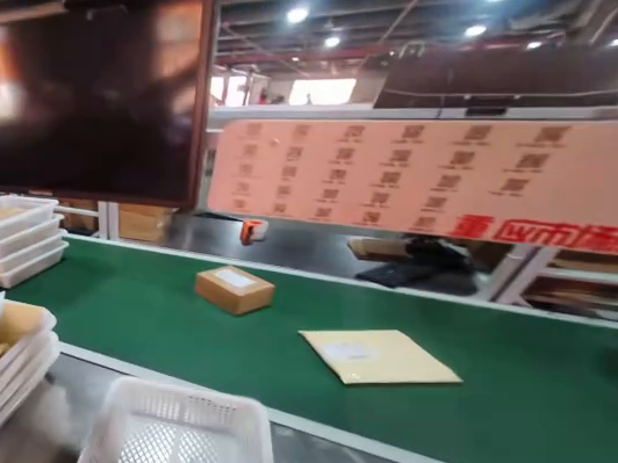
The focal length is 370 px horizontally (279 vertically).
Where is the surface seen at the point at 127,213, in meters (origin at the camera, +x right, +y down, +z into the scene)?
(-0.808, -0.149, 1.724)

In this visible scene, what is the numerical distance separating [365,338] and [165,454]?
0.71 meters

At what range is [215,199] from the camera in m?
0.54

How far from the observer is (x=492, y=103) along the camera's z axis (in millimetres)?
1465

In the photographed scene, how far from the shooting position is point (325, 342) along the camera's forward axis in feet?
3.92

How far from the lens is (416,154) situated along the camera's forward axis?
0.52m

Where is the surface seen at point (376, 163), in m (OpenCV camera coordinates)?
(0.063, -0.098, 0.527)

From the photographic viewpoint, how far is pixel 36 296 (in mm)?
1087

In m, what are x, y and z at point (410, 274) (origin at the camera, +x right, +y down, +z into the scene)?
(0.368, 0.242, 1.928)

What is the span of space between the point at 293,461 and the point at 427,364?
51.8 cm

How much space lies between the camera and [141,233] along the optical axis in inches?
66.95

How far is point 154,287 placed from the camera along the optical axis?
53.90 inches

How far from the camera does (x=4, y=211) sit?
1.25 meters

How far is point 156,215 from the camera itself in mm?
1714
